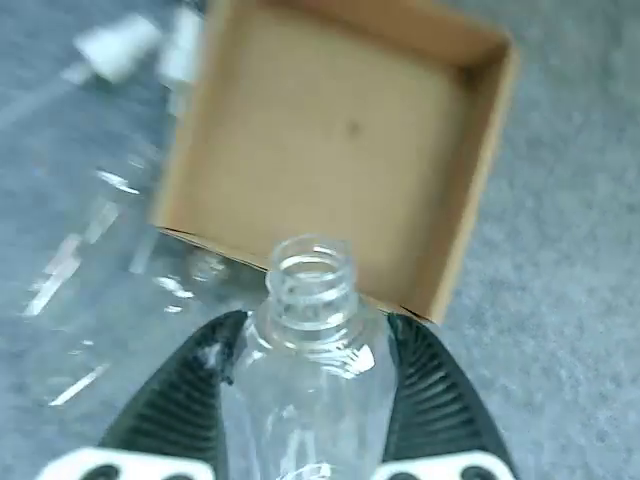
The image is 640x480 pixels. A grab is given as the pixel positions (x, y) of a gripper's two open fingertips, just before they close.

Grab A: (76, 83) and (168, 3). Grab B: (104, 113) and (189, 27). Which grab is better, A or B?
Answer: A

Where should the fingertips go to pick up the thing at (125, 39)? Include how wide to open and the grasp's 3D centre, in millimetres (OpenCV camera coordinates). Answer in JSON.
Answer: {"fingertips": [[106, 27], [143, 78]], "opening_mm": 35, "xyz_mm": [-116, -106, 256]}

